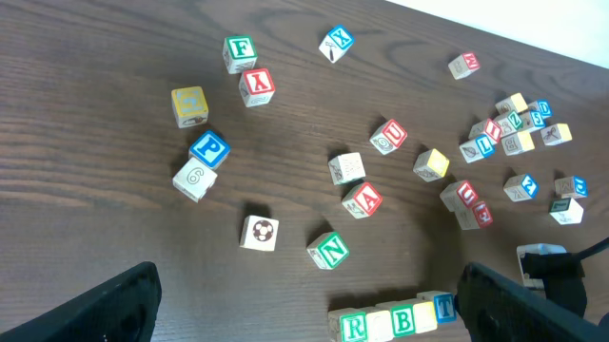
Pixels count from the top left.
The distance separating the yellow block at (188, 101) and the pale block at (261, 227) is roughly 5.8 inches.
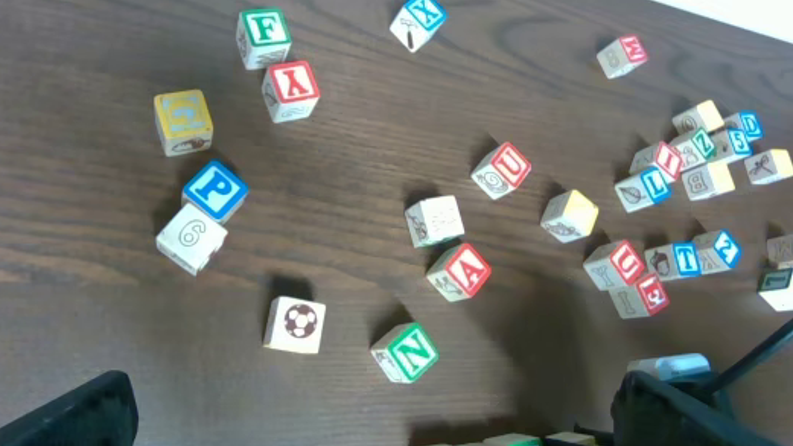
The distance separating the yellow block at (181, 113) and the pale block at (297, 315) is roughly 5.8 inches.
